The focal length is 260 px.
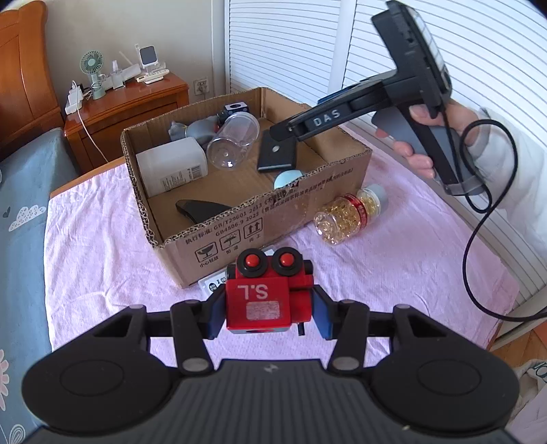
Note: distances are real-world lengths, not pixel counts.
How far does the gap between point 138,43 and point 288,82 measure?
2.407ft

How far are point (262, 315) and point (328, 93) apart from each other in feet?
2.38

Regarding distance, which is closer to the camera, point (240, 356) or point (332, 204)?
point (240, 356)

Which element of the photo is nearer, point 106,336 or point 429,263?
point 106,336

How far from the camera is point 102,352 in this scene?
55mm

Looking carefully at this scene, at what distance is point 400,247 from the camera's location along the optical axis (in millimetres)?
285

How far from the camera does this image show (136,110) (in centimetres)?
73.2

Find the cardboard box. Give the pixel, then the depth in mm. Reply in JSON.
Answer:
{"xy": [274, 219], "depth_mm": 246}

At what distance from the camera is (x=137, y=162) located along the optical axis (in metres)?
0.30

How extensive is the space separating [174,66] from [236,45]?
0.32m

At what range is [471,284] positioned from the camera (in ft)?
0.82

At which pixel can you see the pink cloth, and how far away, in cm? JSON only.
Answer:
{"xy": [393, 270], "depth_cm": 26.5}

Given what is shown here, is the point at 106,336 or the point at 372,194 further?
the point at 372,194

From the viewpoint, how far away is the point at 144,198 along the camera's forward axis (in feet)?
0.81

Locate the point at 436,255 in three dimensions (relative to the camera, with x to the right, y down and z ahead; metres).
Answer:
(0.215, 0.034, 0.277)

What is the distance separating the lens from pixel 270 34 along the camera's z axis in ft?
2.54

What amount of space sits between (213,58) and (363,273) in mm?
1321

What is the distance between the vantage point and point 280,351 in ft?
0.69

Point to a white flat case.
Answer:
(214, 285)

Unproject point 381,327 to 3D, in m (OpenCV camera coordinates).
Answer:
(0.044, 0.039, 0.090)

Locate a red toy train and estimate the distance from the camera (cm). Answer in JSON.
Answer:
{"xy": [268, 295], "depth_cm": 13.4}
